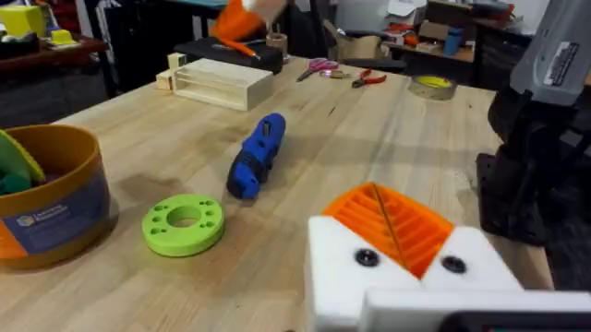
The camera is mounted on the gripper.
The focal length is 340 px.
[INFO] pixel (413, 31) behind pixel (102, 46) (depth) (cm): 100
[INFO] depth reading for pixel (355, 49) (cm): 165
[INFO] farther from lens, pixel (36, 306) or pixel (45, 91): pixel (45, 91)
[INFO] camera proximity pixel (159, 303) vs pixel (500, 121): pixel (159, 303)
